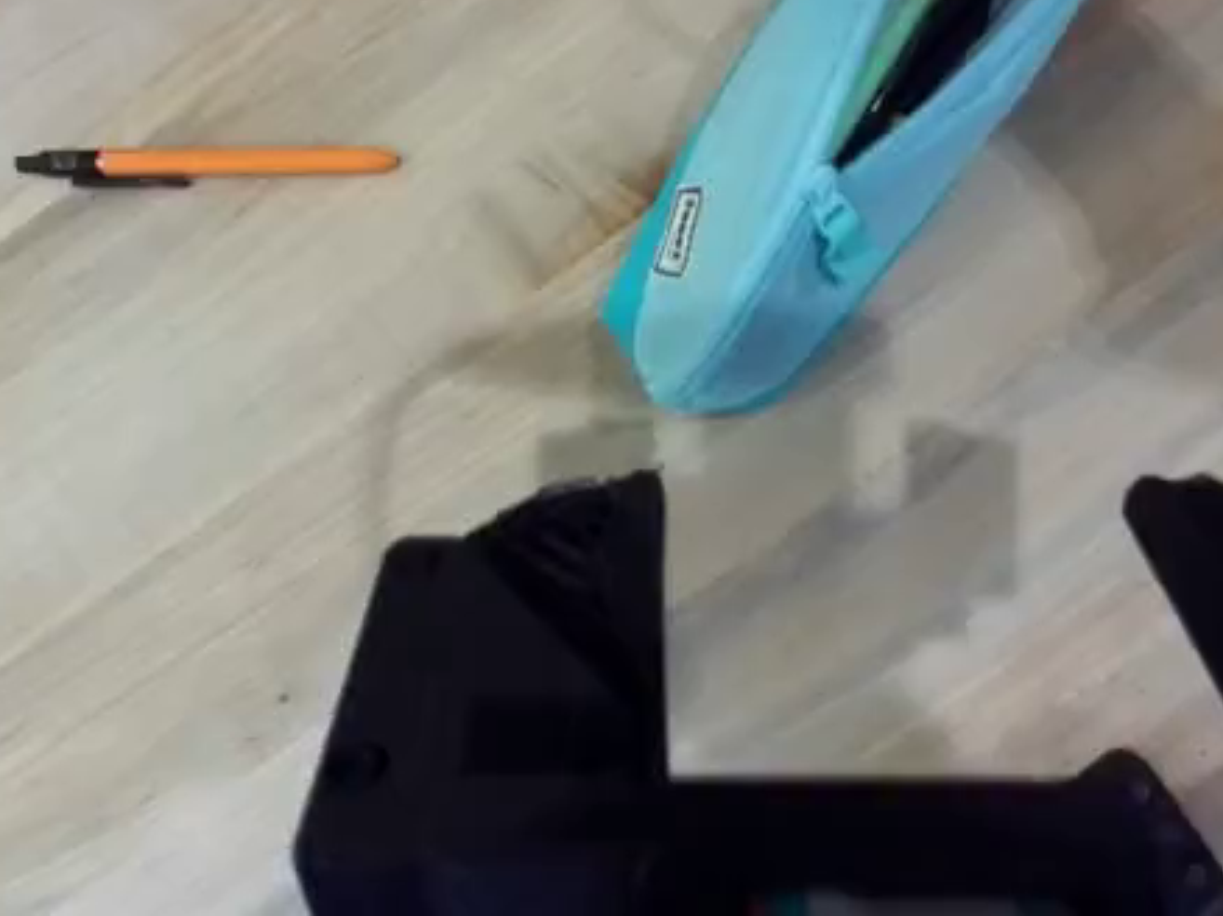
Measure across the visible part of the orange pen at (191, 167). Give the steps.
Actual span ≈ 14.8 cm
Endpoints: (18, 169), (397, 165)
Apparent span = sqrt((397 - 18)^2 + (169 - 165)^2) = 379 px
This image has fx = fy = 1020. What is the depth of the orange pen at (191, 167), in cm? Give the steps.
Depth = focal length * actual span / apparent span = 1020 * 14.8 / 379 = 39.8 cm
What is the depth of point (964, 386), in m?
0.411
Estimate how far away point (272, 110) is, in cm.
40.2
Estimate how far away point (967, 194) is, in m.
0.410
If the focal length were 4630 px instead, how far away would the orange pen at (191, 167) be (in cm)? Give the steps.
Depth = focal length * actual span / apparent span = 4630 * 14.8 / 379 = 180.8 cm
